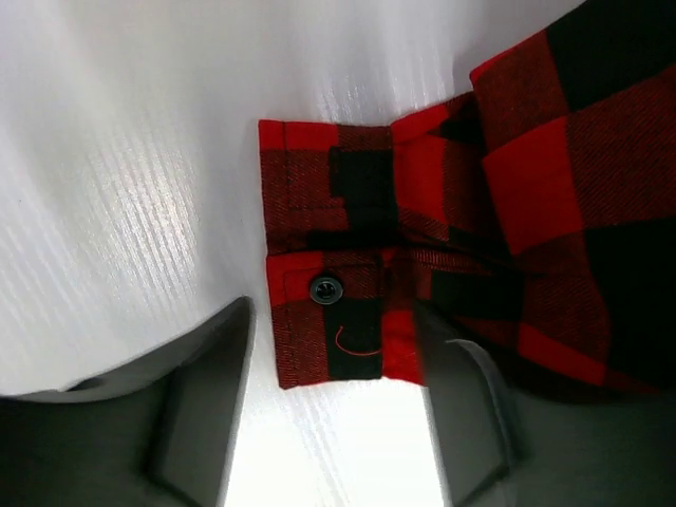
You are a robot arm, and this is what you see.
Estimate how far from the lens pixel (517, 447) is. -> 2.5 in
Camera-to-pixel (201, 150) range? -> 5.1 in
Pixel (380, 354) closer than pixel (437, 357)? -> No
Is pixel (208, 49) or pixel (109, 327) the nearer one? -> Pixel (208, 49)
Is pixel (520, 413) less than 1.2 in out from the lens? -> No
Distance between pixel (520, 413) and pixel (380, 354) please -> 3.9 in
Between pixel (201, 150) and pixel (517, 447), how far is it? -> 4.5 in
